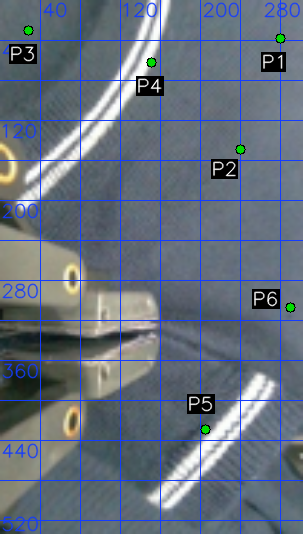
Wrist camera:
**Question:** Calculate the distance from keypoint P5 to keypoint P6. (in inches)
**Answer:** 3.5 in

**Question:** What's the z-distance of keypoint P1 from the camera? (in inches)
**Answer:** 6.7 in

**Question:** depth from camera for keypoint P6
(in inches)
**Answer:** 7.2 in

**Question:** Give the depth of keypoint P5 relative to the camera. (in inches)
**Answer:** 4.8 in

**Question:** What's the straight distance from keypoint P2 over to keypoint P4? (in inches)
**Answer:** 2.2 in

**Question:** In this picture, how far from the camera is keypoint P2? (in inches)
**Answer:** 6.5 in

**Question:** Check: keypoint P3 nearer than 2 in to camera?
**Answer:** Nope

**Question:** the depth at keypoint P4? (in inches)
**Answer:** 5.3 in

